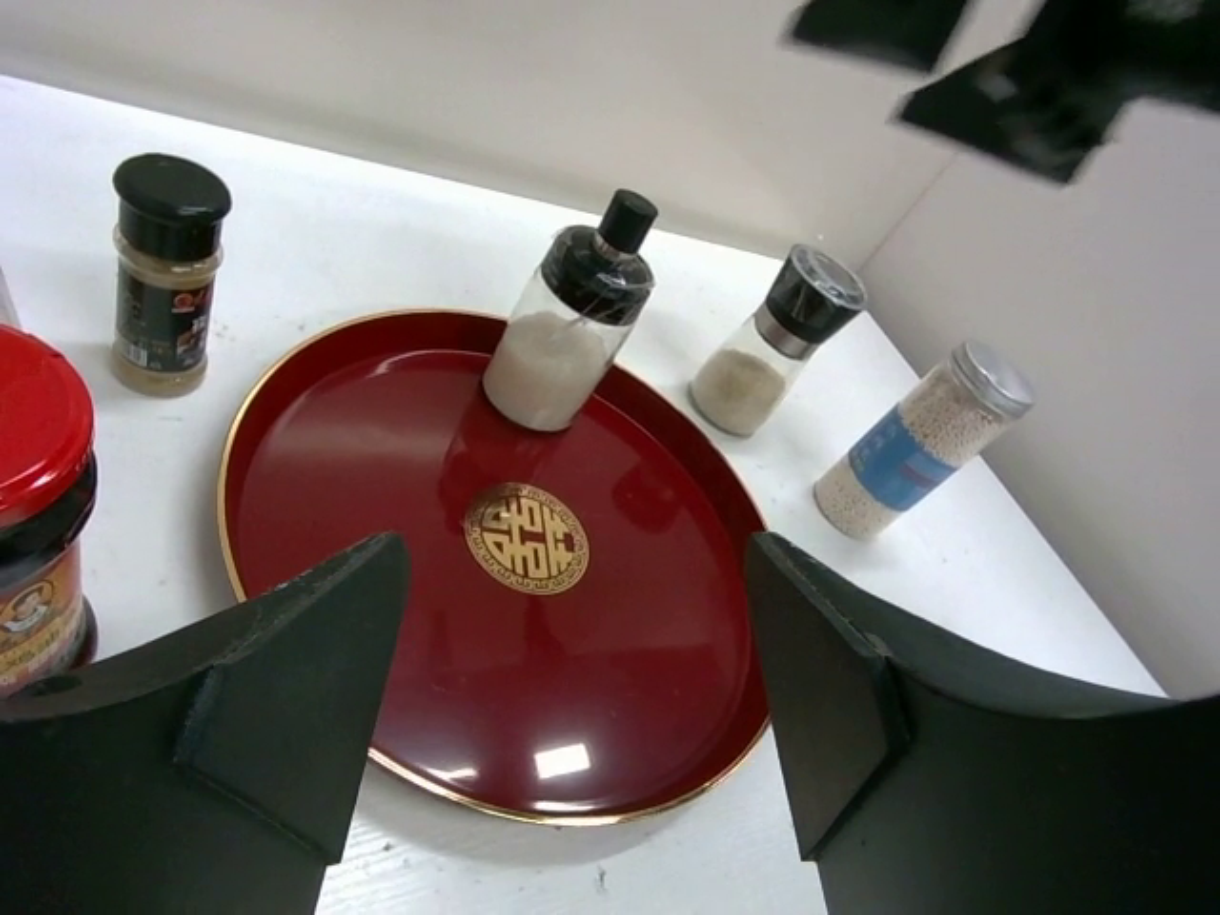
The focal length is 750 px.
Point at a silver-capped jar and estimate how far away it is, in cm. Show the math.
Position in the image: (925, 435)
Endpoints: (831, 524), (1008, 365)
Span in pixels = √((1008 - 831)² + (524 - 365)²) = 238 px
Actual span ≈ 15.5 cm
Depth = focal length · actual span / span in pixels = 750 · 15.5 / 238 = 48.8 cm
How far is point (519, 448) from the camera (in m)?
0.433
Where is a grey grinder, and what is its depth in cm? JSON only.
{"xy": [782, 340], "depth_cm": 49.6}
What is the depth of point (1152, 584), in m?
0.654
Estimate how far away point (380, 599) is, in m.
0.135
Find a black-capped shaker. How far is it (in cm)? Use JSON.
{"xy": [166, 267], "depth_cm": 30.2}
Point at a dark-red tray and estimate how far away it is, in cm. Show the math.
Position in the image: (345, 467)
Endpoints: (320, 333), (700, 791)
Span in pixels = √((700 - 320)² + (791 - 333)²) = 595 px
Actual span ≈ 29.1 cm
Depth = focal length · actual span / span in pixels = 750 · 29.1 / 595 = 36.7 cm
